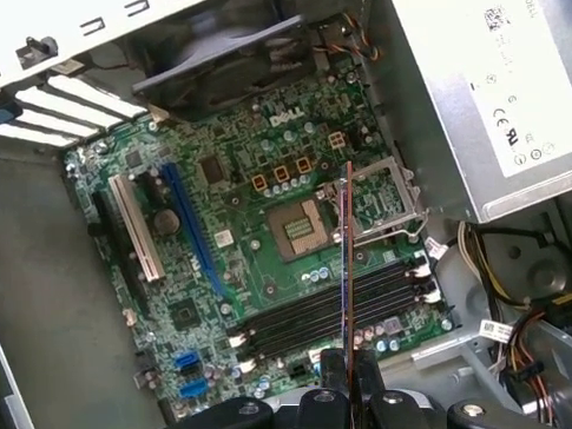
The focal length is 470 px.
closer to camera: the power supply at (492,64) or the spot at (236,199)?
The power supply at (492,64) is closest.
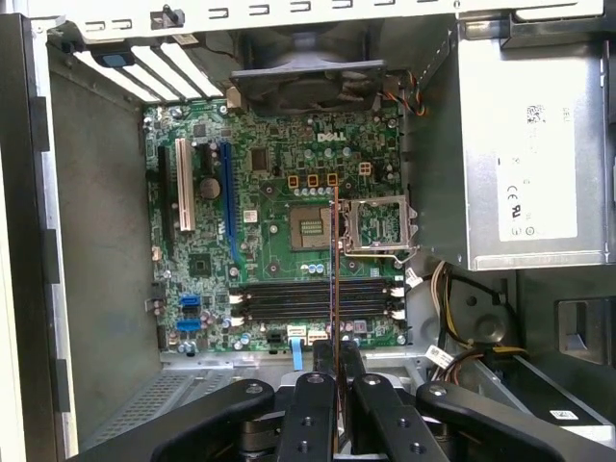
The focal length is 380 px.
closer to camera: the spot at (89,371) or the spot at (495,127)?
The spot at (495,127) is closest.
